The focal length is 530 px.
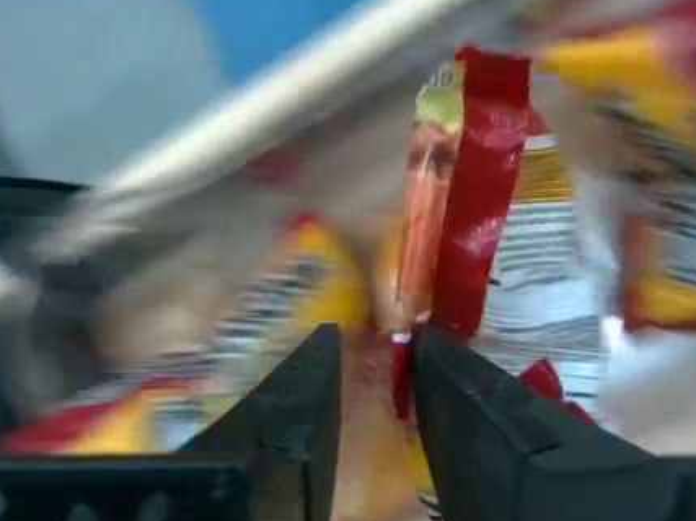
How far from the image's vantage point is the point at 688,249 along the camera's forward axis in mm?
171

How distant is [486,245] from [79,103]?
1.208m

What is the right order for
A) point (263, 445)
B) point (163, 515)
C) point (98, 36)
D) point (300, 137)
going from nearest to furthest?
point (163, 515) < point (263, 445) < point (300, 137) < point (98, 36)

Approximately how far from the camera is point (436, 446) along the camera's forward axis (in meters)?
0.084

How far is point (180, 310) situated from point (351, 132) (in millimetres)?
107

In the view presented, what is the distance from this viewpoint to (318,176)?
21.5cm

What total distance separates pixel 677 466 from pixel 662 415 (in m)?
0.205

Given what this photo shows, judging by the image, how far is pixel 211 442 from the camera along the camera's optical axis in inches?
2.42

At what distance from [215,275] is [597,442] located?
185 millimetres

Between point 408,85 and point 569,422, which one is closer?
point 569,422

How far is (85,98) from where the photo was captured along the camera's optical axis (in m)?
1.094

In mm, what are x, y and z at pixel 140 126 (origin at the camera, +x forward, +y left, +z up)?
(1075, 430, 279)

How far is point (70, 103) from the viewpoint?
43.36 inches

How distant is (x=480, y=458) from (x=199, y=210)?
0.590ft

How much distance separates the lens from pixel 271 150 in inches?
8.47

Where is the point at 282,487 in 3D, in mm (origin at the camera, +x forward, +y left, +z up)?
(39, 5, -17)

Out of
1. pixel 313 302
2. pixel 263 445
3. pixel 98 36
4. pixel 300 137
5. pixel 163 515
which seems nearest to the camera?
pixel 163 515

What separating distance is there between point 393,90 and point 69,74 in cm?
113.1

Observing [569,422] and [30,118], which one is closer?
[569,422]

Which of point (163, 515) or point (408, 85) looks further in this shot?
point (408, 85)

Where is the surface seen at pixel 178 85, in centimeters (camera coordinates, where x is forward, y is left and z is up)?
(104.8, 34.3, 35.4)

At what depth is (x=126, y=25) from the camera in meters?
1.063

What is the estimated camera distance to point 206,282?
0.226 meters
